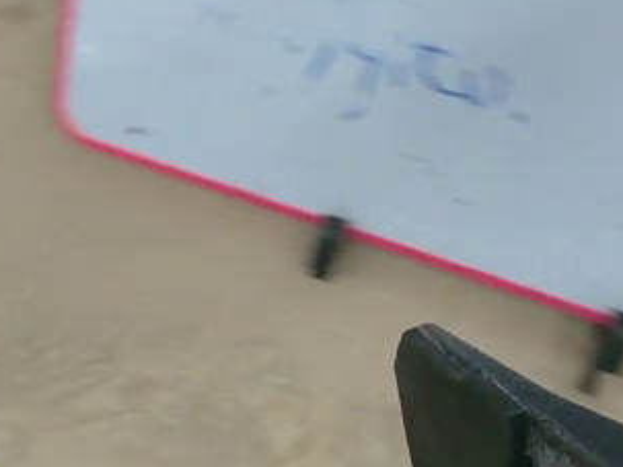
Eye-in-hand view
Is the point at x=25, y=11 nearer to the point the photo was taken from than the point at x=566, y=229?
=> No
Please tell me the depth of the point at x=619, y=192 as seen from the camera. In cm, please. Round it. Don't use digits.
=> Forty-five centimetres
depth of the point at x=389, y=3
In cm, please. Round it. Don't use digits.
=> Forty-four centimetres
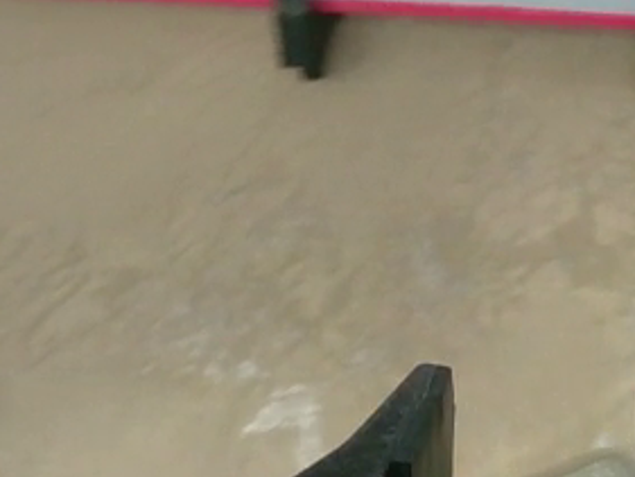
Please tell me the depth of the point at x=597, y=23 as seen from the camera. In cm, please. Round it. Don't use digits.
=> Thirty-six centimetres
depth of the point at x=114, y=401
In cm, please. Round it. Don't use digits.
=> Forty-two centimetres
